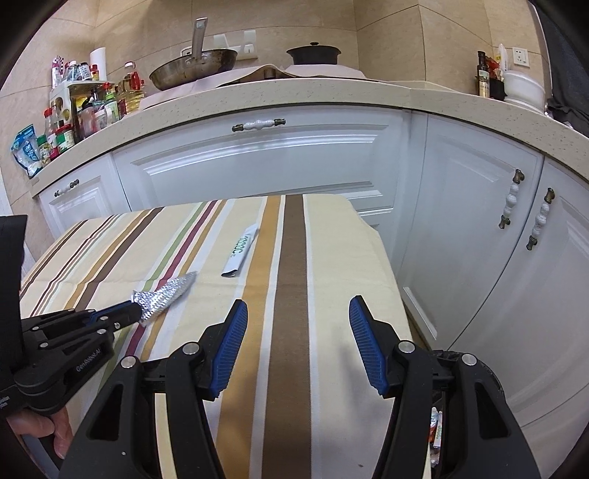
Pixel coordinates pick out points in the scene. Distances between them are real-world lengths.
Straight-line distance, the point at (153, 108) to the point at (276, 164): 33.6 cm.
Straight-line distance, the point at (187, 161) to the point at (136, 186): 16.6 cm.
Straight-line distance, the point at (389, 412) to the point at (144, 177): 64.2 cm.
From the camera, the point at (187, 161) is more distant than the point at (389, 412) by 35.8 cm.
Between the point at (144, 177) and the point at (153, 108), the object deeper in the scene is the point at (144, 177).
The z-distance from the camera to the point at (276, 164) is 52.6 cm.
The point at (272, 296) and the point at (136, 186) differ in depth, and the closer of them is the point at (272, 296).
